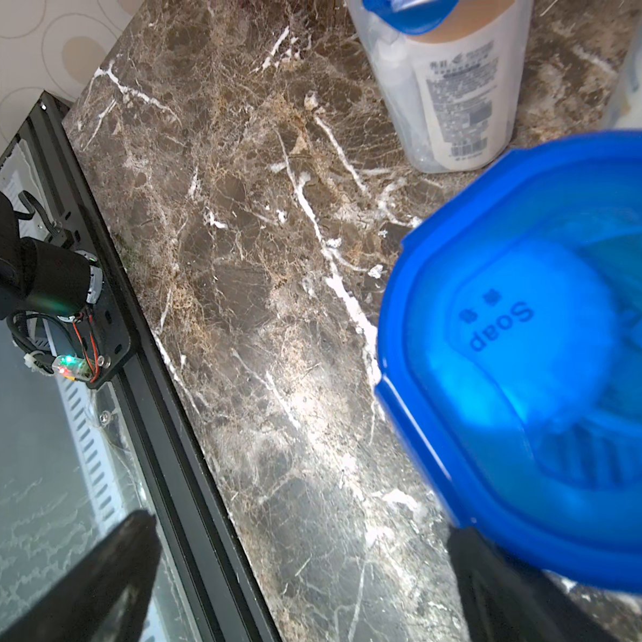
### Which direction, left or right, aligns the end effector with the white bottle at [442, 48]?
From what I can see, right.

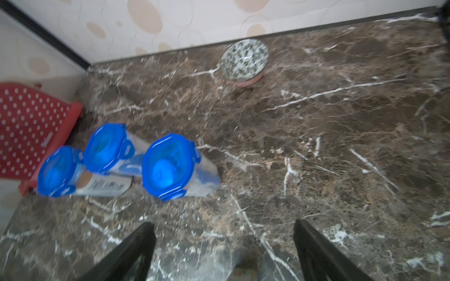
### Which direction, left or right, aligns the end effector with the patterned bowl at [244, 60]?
From what I can see, right.

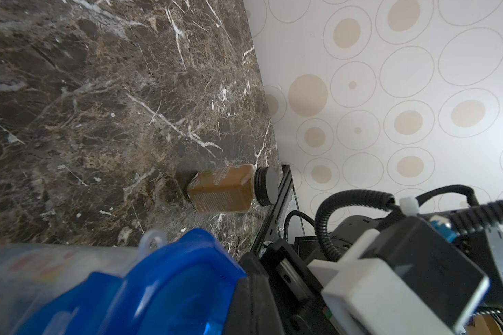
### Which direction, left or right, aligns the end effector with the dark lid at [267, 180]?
From what I can see, right.

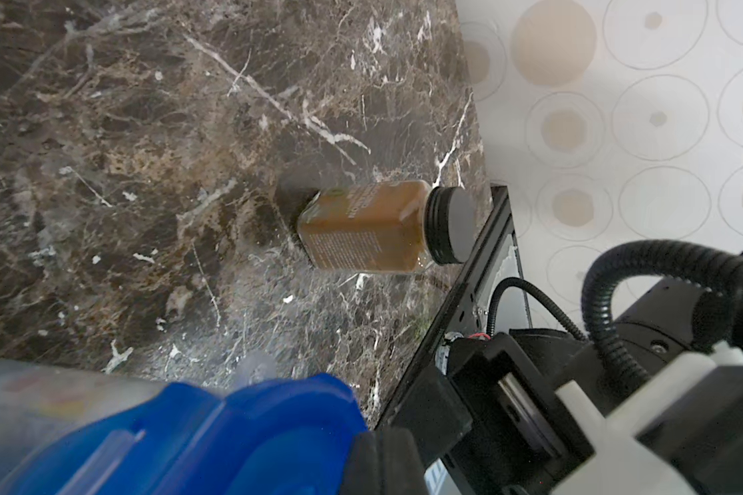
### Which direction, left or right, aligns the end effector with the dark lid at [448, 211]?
From what I can see, right.

